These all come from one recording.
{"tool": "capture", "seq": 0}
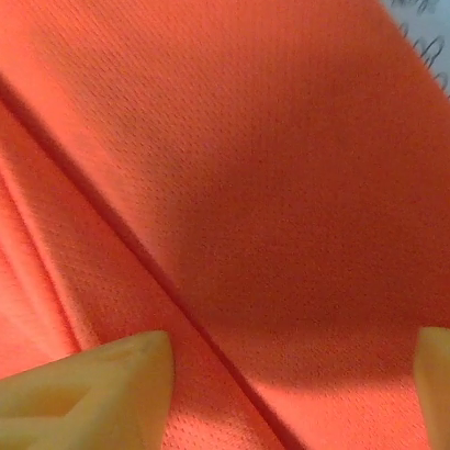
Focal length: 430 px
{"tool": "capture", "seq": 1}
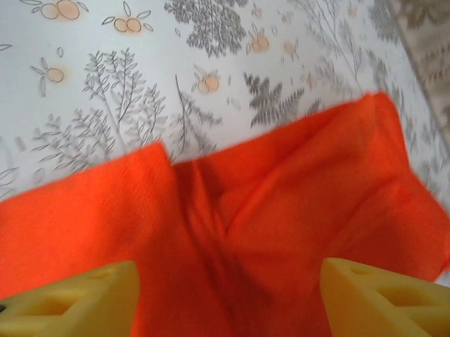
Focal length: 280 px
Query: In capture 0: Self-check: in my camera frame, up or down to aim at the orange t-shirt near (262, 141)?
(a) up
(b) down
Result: (a) up
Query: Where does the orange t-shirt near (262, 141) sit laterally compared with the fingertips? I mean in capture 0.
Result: Left by 7 millimeters.
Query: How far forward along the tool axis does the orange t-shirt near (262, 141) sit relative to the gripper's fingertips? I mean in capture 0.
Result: 21 millimeters.
